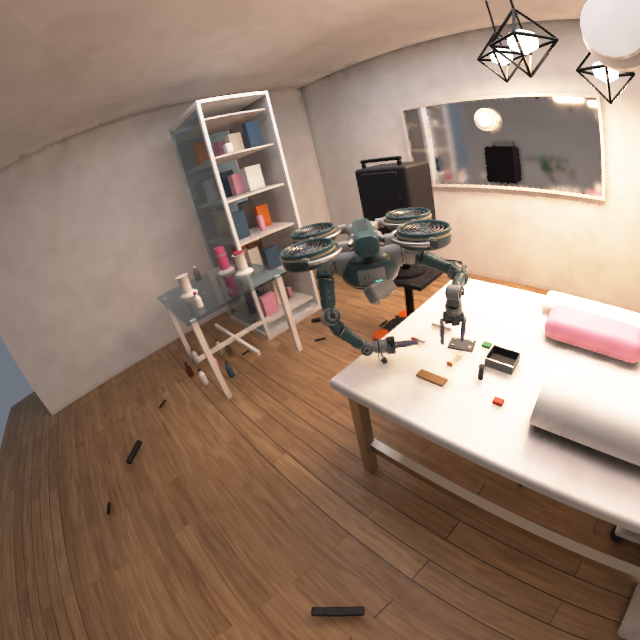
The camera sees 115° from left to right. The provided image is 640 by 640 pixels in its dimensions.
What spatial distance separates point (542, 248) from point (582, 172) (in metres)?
1.010

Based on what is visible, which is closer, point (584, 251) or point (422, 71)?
point (584, 251)

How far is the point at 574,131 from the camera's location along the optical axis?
6.443ft

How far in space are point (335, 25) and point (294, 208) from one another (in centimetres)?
197.0

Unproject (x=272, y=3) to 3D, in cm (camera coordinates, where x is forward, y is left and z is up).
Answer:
(140.3, 32.8, 218.8)

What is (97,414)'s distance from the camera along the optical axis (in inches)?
112.83

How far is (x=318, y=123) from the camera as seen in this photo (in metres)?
4.371

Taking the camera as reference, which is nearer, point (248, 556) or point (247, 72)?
point (248, 556)

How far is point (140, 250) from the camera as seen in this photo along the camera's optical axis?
344.2 centimetres

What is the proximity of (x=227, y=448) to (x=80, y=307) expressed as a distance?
2600mm

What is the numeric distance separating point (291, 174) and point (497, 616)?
5.373m

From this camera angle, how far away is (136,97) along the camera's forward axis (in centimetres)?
236.2

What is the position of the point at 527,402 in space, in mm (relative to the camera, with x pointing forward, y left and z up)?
(1051, -825, -328)

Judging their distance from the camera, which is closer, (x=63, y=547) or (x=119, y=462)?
(x=63, y=547)

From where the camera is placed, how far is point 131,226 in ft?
10.780

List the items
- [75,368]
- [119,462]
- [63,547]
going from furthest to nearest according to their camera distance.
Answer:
[75,368] > [119,462] > [63,547]

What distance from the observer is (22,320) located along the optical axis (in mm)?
2575

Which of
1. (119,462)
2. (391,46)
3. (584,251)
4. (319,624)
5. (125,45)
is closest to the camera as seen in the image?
(319,624)

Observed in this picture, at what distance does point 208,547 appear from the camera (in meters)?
1.496

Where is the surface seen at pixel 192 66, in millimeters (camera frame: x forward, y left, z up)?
(2164, 1205, 2395)

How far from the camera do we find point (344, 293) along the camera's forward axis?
4097 millimetres

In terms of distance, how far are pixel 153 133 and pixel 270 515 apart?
4173 mm

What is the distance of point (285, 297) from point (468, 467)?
81.03 inches
